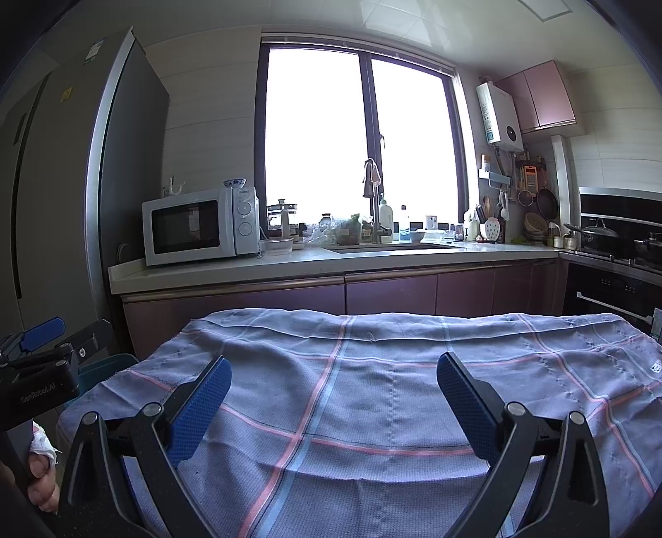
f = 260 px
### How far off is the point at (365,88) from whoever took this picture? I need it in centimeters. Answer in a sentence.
Looking through the camera, the point at (365,88) is about 127.9 cm away.

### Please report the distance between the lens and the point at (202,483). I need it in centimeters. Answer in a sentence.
The depth of the point at (202,483) is 13.3 cm.

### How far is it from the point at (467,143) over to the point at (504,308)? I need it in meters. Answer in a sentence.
distance from the point at (467,143) to the point at (504,308) is roughly 1.272 m

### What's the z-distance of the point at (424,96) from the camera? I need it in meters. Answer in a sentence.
From the lens, the point at (424,96) is about 1.408 m away.

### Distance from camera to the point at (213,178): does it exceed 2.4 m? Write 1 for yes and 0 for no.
0

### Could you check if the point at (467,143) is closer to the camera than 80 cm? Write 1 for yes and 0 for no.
0

